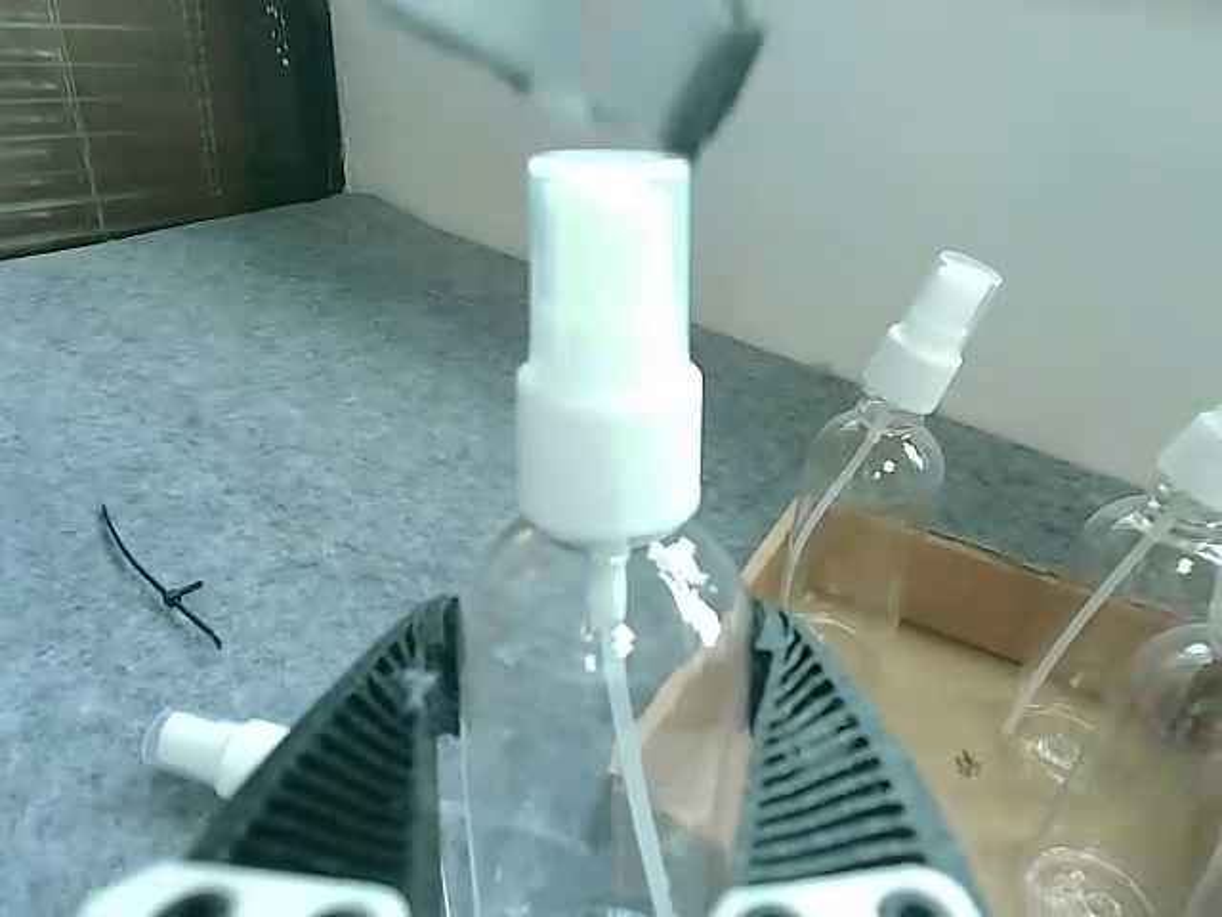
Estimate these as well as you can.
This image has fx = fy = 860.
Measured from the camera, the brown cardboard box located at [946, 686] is 0.30m away.
